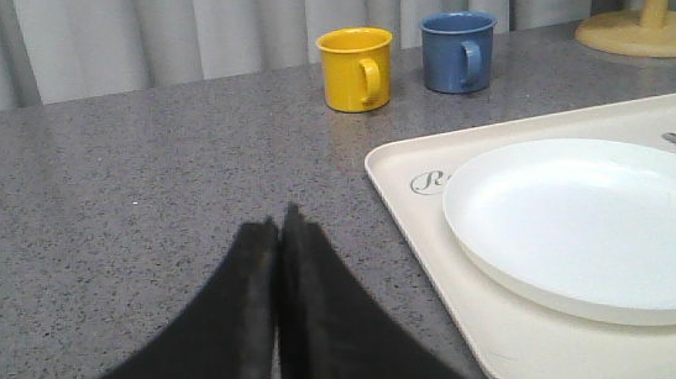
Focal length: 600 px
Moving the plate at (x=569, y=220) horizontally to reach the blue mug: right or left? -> left
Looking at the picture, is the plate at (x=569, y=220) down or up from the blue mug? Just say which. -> down
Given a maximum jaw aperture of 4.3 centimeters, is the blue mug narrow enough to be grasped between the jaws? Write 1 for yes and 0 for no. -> 0
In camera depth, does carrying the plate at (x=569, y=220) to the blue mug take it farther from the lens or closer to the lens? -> farther
